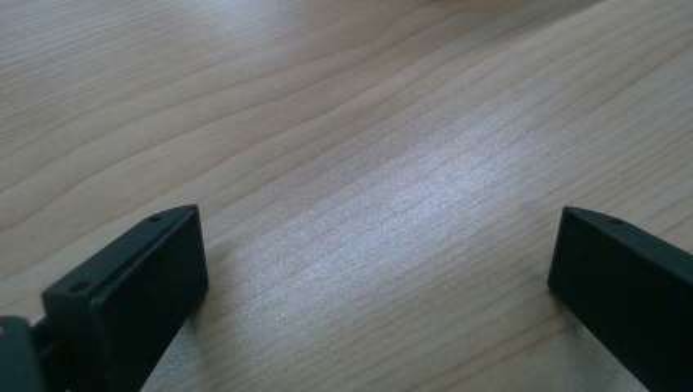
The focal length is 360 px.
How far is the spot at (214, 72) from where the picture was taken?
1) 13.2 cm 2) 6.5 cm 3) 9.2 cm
1)

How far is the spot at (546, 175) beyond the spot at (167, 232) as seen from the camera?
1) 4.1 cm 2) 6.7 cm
1)

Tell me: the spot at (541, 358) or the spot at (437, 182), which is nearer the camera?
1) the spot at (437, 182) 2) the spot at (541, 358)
2)

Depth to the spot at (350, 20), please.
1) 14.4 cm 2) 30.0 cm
1)

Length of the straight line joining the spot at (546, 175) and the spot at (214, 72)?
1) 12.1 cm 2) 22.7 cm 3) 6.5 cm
1)

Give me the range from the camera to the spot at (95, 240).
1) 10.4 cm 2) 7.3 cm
1)

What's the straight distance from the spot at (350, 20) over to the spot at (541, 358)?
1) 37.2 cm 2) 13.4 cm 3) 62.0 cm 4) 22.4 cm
2)

